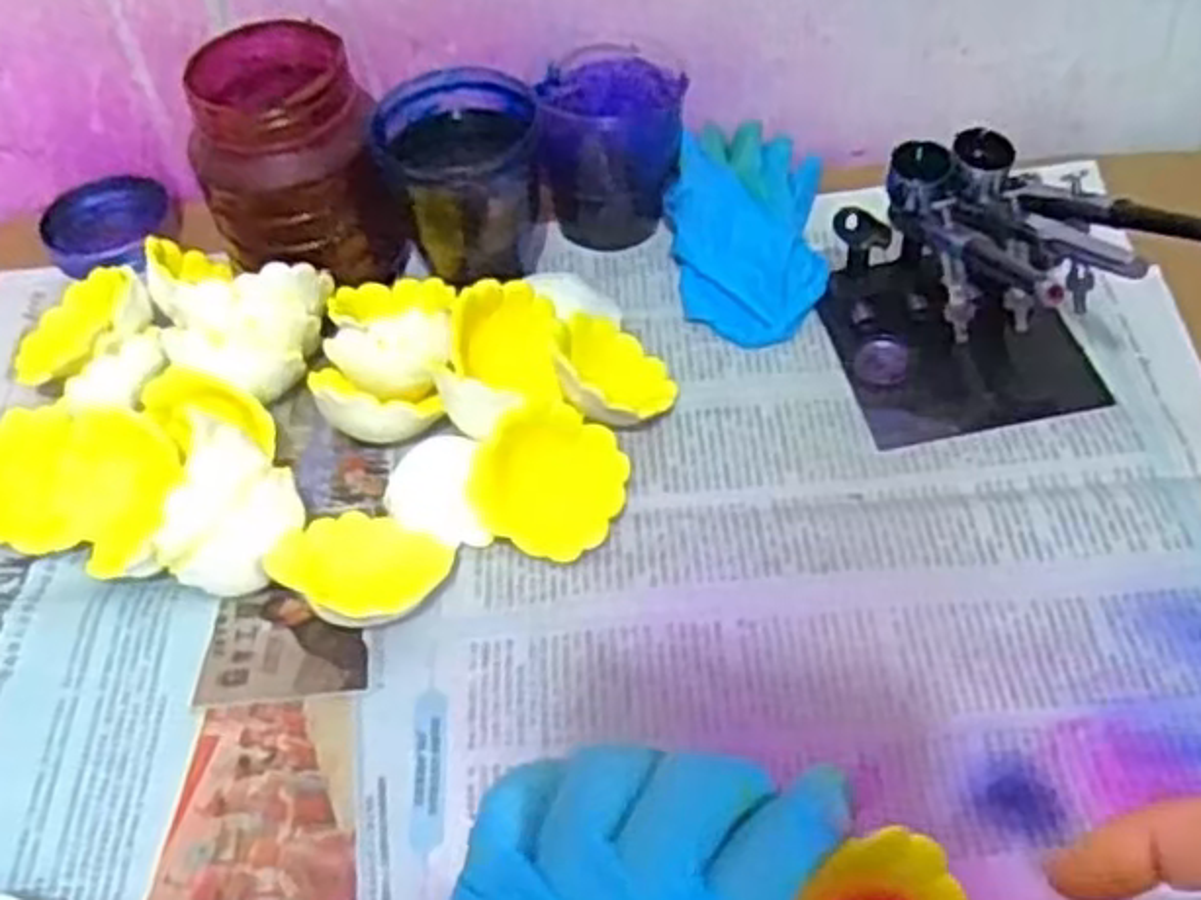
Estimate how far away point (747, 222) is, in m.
0.54
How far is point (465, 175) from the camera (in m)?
0.51
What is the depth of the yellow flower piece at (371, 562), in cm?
44.3
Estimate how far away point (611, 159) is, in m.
0.54
